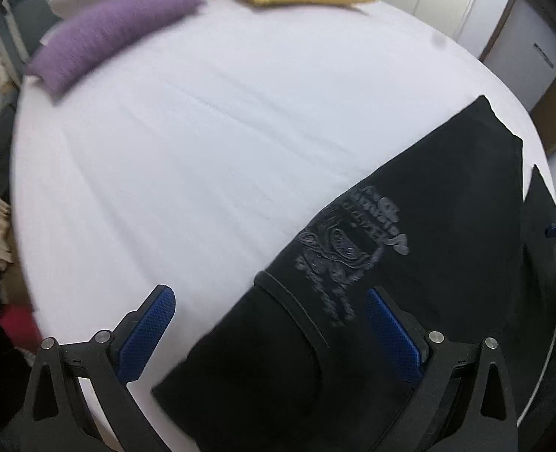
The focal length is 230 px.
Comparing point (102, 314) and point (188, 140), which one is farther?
point (188, 140)

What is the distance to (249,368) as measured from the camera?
0.123m

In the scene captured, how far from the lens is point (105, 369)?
0.043m

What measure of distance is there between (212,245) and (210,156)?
0.087 meters

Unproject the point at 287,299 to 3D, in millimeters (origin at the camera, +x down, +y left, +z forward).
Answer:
(45, -6, 137)

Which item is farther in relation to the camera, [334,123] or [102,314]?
[334,123]

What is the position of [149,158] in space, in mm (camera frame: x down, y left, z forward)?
(-66, 126, 194)

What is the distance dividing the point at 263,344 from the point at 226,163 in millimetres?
154

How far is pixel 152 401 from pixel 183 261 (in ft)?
0.391

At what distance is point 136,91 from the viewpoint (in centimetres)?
23.4

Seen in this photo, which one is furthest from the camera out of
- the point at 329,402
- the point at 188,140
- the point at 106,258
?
the point at 188,140

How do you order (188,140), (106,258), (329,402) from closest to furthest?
(329,402)
(106,258)
(188,140)

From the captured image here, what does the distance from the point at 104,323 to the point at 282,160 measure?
0.215 m

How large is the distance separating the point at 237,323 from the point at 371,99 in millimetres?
316

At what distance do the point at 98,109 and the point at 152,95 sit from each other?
9.1 cm

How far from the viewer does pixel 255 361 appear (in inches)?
4.90

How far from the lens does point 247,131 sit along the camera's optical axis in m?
0.218

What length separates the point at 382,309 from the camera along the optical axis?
8.6cm

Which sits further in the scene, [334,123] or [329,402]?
[334,123]

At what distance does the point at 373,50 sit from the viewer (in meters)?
0.355

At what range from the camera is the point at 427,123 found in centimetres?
27.2

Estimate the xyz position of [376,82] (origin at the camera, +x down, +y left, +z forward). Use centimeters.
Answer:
(-22.9, -16.1, 29.2)

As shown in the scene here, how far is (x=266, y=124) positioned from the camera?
22.4 centimetres
